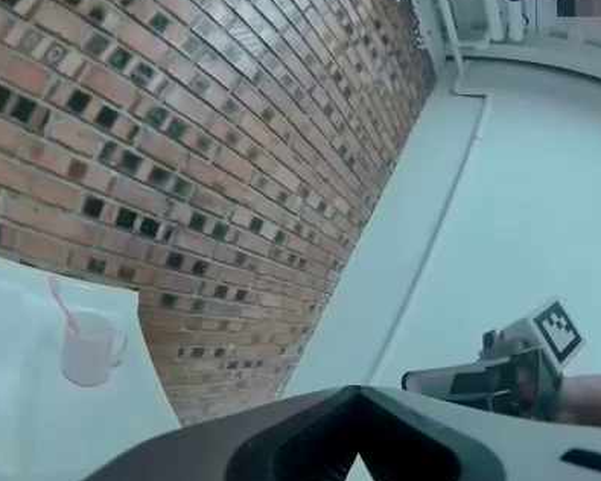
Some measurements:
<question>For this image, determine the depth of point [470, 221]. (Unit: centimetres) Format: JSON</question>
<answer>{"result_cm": 83.1}</answer>
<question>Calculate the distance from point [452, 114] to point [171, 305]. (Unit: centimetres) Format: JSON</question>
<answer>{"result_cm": 158.4}</answer>
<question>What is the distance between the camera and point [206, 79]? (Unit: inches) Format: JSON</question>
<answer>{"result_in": 21.0}</answer>
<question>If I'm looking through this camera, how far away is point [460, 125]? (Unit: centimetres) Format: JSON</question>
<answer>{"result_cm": 101.7}</answer>
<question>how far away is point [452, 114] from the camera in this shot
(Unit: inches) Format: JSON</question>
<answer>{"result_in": 42.0}</answer>
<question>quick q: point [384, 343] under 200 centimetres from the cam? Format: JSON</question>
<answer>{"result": true}</answer>
